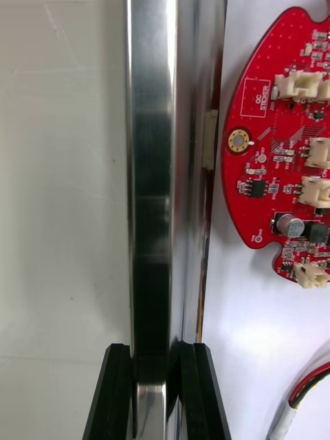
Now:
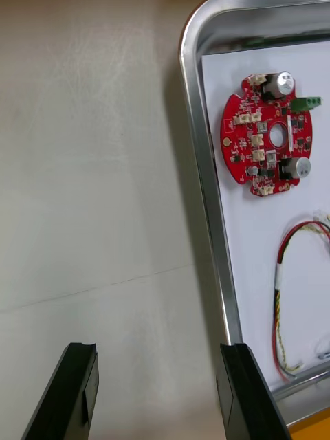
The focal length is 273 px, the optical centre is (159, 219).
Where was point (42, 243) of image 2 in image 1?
out of view
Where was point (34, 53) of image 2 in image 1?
out of view
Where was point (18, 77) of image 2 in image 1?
out of view
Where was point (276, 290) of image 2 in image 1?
out of view
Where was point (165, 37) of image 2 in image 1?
out of view
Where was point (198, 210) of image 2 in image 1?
out of view
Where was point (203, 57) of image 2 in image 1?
out of view
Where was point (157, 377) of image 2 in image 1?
out of view
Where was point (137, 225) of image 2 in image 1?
out of view
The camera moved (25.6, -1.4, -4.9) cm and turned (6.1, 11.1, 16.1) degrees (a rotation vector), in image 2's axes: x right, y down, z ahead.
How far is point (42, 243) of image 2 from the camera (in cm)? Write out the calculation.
Match in image 1: out of view, so can't triangulate
Estimated depth ≈ 18.7 cm
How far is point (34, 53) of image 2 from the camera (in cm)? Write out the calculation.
Match in image 1: out of view, so can't triangulate
Estimated depth ≈ 16.7 cm
